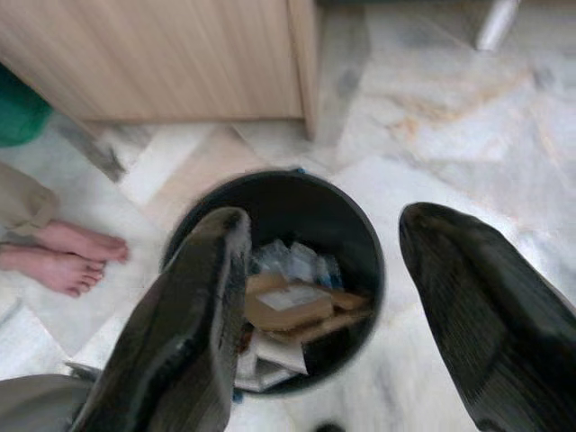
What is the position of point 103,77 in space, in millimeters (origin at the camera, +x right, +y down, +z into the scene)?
(-353, -260, 713)

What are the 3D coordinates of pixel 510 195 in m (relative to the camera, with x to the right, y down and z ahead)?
(0.442, -0.032, 0.718)

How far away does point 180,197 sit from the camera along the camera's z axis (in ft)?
2.812

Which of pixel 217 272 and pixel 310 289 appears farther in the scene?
pixel 310 289

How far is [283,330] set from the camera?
0.417m

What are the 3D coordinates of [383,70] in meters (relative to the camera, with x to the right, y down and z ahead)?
(0.225, -0.323, 0.839)

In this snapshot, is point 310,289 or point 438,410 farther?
point 438,410

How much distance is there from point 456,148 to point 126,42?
2.134ft

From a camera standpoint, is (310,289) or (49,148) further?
(49,148)

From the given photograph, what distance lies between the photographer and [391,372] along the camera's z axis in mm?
662

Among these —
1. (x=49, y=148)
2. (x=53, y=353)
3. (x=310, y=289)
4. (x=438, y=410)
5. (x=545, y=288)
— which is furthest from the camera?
(x=49, y=148)

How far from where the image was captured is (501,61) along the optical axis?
32.35 inches

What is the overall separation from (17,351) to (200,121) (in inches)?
25.01

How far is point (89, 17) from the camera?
1.840 feet

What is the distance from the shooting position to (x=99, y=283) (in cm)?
81.4

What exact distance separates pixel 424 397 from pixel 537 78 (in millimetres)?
708

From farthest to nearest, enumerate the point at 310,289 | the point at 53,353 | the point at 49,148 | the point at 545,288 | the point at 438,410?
the point at 49,148, the point at 53,353, the point at 438,410, the point at 310,289, the point at 545,288

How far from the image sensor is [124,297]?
0.795m

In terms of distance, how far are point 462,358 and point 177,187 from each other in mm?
849

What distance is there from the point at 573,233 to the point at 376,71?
51.2 cm

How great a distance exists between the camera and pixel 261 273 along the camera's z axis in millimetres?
627

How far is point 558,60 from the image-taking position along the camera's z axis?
0.816m

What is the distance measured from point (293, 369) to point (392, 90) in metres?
0.651
